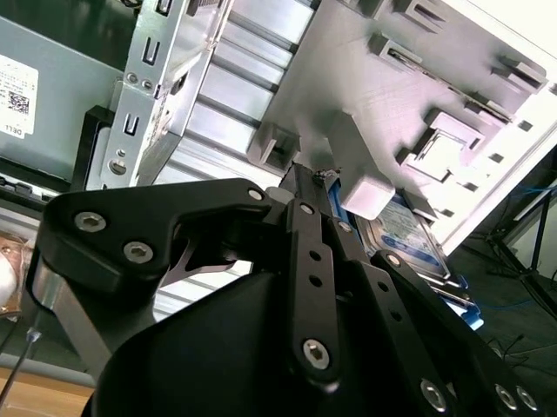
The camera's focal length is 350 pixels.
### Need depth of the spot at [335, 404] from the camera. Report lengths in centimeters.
6.1 cm

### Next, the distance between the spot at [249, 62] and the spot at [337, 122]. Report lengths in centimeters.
9.9 cm

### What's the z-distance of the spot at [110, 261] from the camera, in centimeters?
6.7 cm

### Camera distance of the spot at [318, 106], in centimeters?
33.1 cm

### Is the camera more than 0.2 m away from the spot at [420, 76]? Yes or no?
yes

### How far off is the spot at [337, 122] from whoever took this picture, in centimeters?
33.0 cm

